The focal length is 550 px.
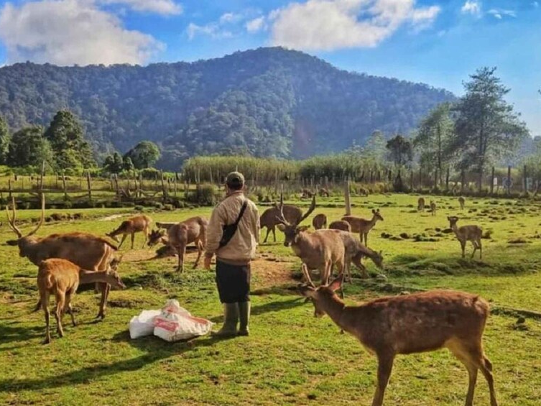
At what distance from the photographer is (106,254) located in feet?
38.2

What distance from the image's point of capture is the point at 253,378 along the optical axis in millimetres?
7154

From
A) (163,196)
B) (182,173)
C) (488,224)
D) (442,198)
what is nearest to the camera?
(488,224)

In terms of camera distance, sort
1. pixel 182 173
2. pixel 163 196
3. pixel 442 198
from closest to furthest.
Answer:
pixel 163 196, pixel 442 198, pixel 182 173

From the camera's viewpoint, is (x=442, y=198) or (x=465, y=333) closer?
(x=465, y=333)

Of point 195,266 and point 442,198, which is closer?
point 195,266

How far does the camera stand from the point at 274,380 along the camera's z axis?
7.09 metres

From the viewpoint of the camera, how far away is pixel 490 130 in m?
69.1

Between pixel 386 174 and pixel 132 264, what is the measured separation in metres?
61.1

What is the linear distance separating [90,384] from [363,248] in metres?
8.16

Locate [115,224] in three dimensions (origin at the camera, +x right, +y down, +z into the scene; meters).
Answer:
(-7.29, 1.01, 25.69)

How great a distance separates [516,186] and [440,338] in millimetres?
63201

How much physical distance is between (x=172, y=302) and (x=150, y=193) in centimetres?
3597

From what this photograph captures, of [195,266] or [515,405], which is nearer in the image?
[515,405]

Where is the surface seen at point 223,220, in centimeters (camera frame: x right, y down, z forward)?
(-73, 28, 855)

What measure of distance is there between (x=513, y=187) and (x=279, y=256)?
5235cm

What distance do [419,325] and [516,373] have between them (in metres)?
2.33

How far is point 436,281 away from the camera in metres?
13.2

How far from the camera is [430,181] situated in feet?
228

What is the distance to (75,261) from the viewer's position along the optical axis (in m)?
11.4

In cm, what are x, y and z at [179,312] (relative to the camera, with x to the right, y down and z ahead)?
(-149, 179, 893)

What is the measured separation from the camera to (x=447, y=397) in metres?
6.56

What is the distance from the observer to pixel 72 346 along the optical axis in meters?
8.41
